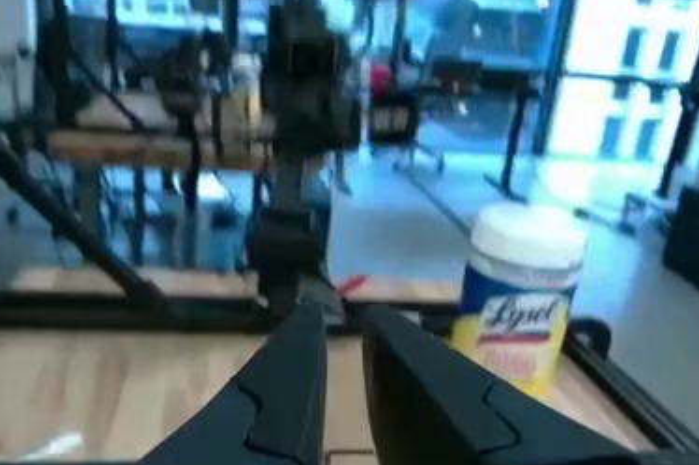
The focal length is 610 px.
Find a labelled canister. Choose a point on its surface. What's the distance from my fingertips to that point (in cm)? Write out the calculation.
Where the fingertips would meet: at (353, 335), depth ≈ 10.9 cm
Labelled canister: at (526, 238), depth ≈ 55.5 cm
Ahead = object depth − fingertip depth = 55.5 − 10.9 = 44.6 cm
Right of the fingertips ≈ 20.1 cm
Down from the fingertips ≈ -1.2 cm
Total distance = √(ahead² + right² + down²) = √(44.6² + 20.1² + (-1.2)²) = 48.9 cm
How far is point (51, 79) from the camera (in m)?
2.133
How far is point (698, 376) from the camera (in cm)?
232.6
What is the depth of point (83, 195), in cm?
177.1
